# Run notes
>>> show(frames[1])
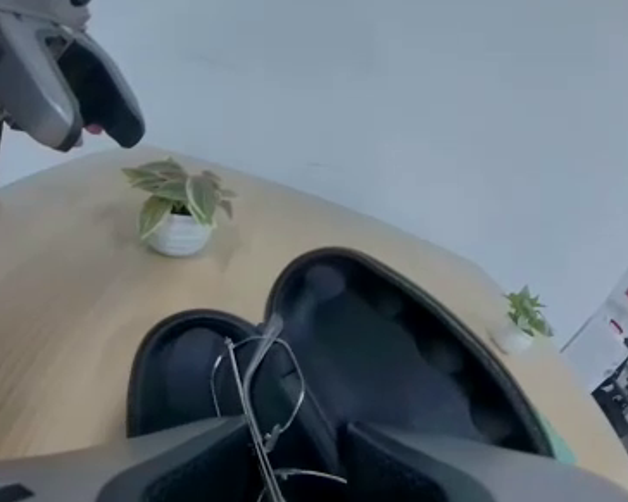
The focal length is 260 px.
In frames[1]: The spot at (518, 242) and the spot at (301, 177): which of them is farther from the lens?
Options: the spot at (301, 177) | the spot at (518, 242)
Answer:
the spot at (518, 242)
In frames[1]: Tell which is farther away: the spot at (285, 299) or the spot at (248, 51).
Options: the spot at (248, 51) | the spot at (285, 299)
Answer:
the spot at (248, 51)
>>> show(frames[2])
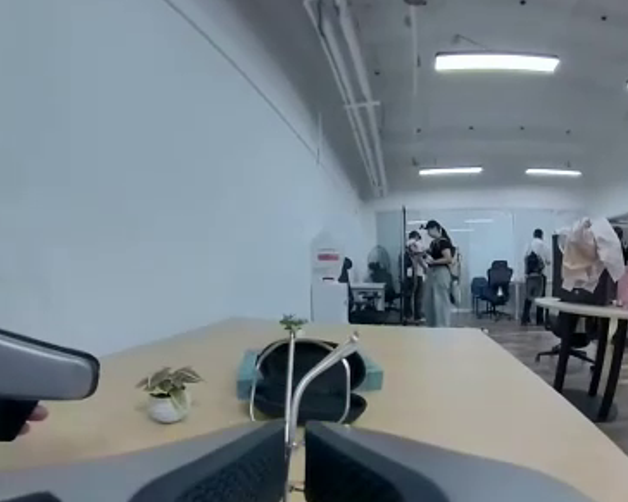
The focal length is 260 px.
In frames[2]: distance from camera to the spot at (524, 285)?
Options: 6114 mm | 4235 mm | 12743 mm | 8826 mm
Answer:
4235 mm
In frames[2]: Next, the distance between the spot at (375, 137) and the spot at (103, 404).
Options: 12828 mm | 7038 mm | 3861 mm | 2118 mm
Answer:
3861 mm
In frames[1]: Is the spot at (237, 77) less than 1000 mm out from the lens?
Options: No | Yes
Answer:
Yes
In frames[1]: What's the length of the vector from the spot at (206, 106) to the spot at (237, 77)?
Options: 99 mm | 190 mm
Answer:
99 mm
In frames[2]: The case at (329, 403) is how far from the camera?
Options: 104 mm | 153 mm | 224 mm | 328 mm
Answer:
328 mm
